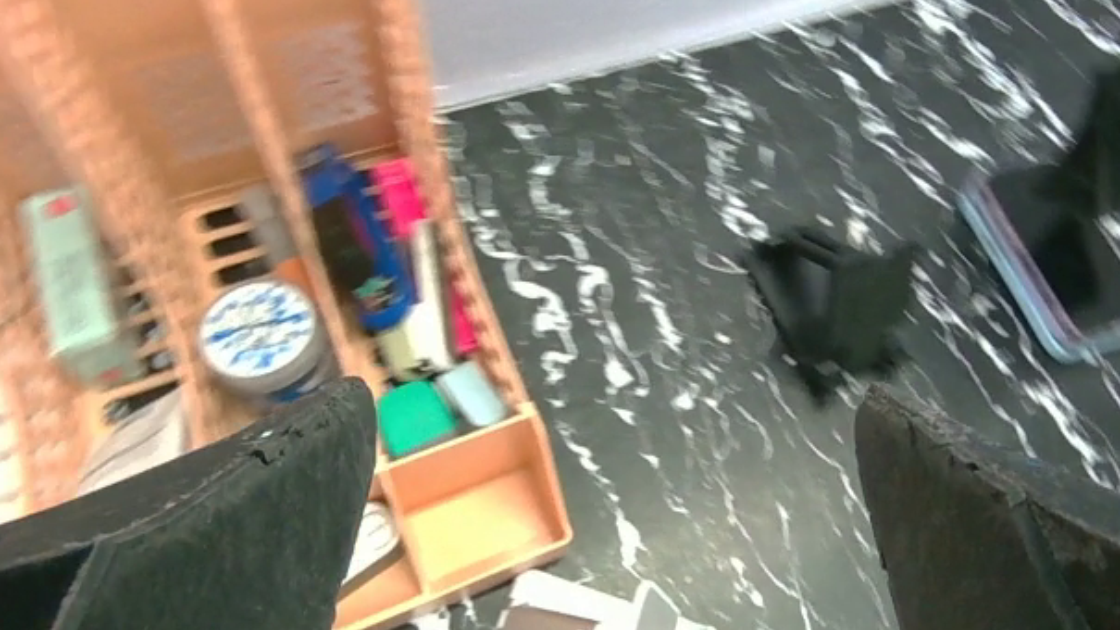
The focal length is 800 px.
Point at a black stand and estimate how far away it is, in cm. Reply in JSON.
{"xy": [837, 302], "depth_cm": 49.7}
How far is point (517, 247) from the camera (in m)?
0.580
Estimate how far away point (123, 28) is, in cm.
42.0
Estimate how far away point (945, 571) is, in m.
0.107
